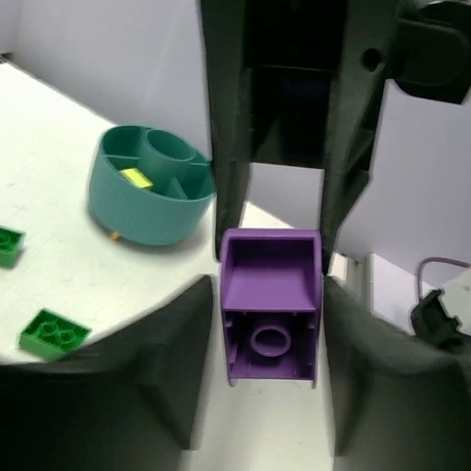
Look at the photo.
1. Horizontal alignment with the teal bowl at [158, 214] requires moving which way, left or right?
Left, judging by the image.
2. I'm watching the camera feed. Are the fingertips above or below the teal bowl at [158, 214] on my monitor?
The fingertips appear below the teal bowl at [158, 214] in the image.
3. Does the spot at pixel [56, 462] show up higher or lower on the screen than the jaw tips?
In the camera image, the spot at pixel [56, 462] appears lower than the jaw tips.
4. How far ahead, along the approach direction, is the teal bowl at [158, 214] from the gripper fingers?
About 22.8 centimetres.
